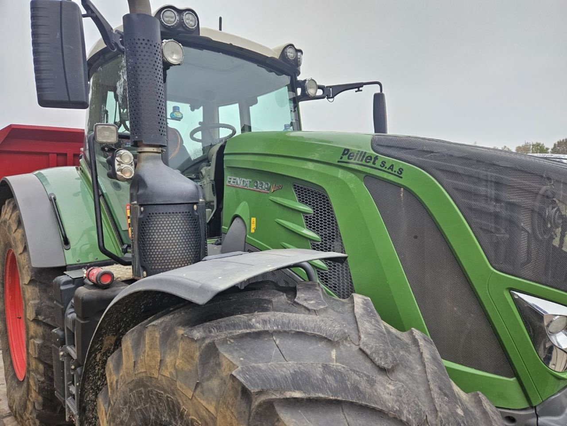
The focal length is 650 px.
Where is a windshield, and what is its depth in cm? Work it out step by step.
Pixel: (201, 103)
Endpoints: (91, 104), (295, 101)
Span in pixels = sqrt((295 - 91)**2 + (104 - 101)**2) = 204 px
Physical span ~ 137.8 cm
Depth = focal length * physical span / span in pixels = 650 * 137.8 / 204 = 439.1 cm
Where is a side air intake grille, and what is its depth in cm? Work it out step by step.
Pixel: (439, 282)
Endpoints: (374, 178), (493, 373)
Span in pixels = sqrt((493 - 374)**2 + (373 - 178)**2) = 228 px
Physical span ~ 106.6 cm
Depth = focal length * physical span / span in pixels = 650 * 106.6 / 228 = 303.9 cm
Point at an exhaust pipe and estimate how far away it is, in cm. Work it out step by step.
Pixel: (154, 179)
Endpoints: (133, 0), (170, 268)
Span in pixels = sqrt((170 - 133)**2 + (268 - 0)**2) = 271 px
Physical span ~ 140.6 cm
Depth = focal length * physical span / span in pixels = 650 * 140.6 / 271 = 337.2 cm
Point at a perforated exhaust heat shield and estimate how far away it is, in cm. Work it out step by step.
Pixel: (145, 79)
Endpoints: (140, 14), (150, 144)
Span in pixels = sqrt((150 - 140)**2 + (144 - 14)**2) = 130 px
Physical span ~ 67.3 cm
Depth = focal length * physical span / span in pixels = 650 * 67.3 / 130 = 336.5 cm
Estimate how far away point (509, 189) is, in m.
2.937
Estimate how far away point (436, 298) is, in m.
3.018
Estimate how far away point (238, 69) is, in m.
4.411
